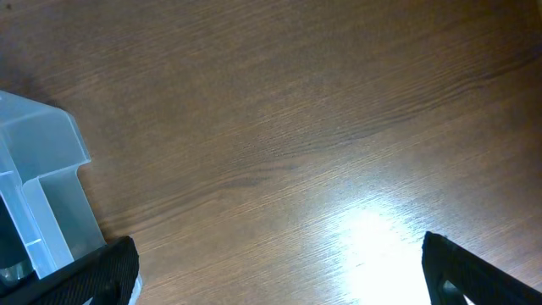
In terms of depth, which comes first from the camera: the spot at pixel (539, 207) or the spot at pixel (74, 26)?
Answer:
The spot at pixel (74, 26).
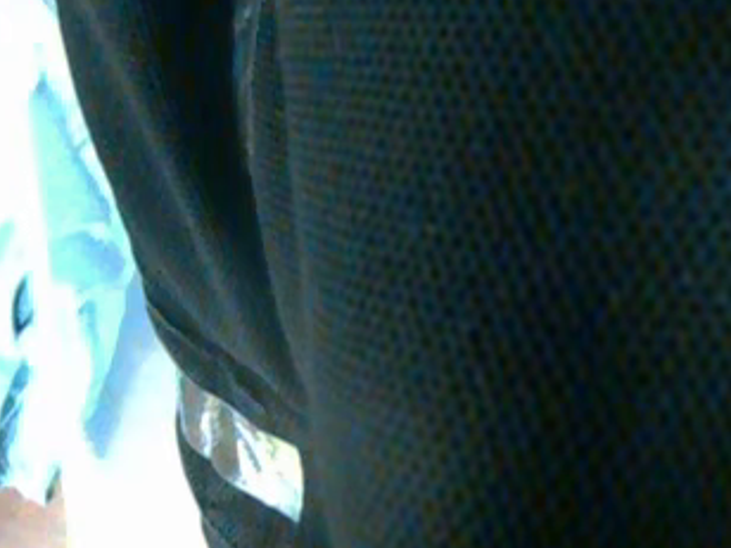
In terms of depth, which comes first from the camera: the spot at pixel (117, 107) or the spot at pixel (544, 20)?
Answer:
The spot at pixel (544, 20).
